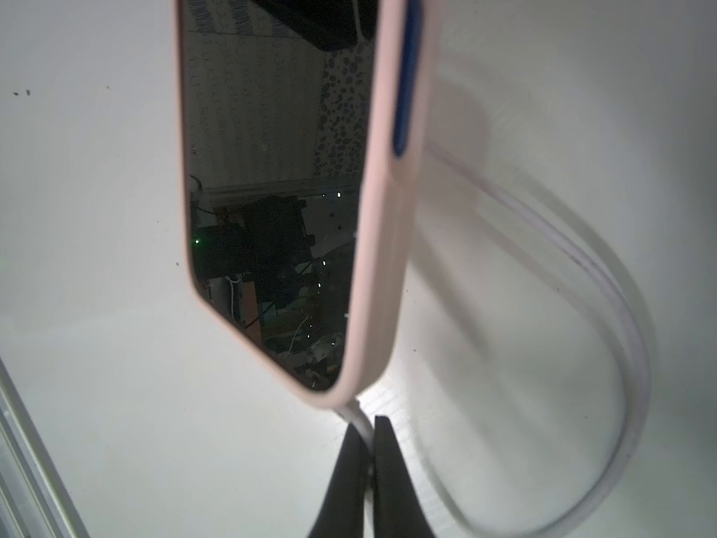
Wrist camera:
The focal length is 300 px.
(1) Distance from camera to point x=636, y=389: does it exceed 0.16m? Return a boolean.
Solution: false
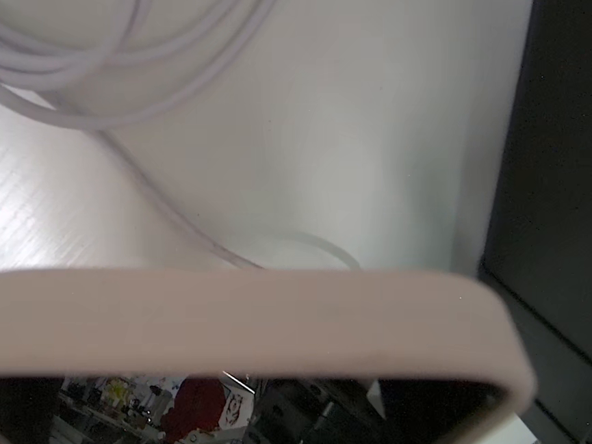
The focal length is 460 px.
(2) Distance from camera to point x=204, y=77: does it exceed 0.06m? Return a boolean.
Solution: true
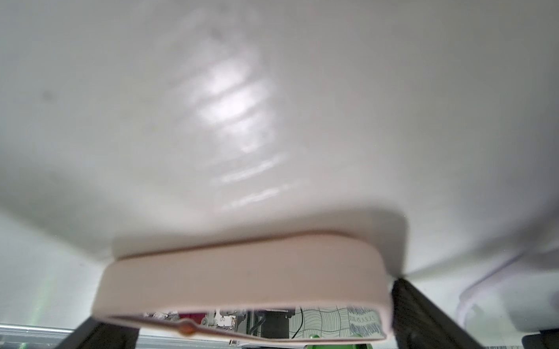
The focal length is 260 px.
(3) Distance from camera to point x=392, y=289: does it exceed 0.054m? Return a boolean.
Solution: true
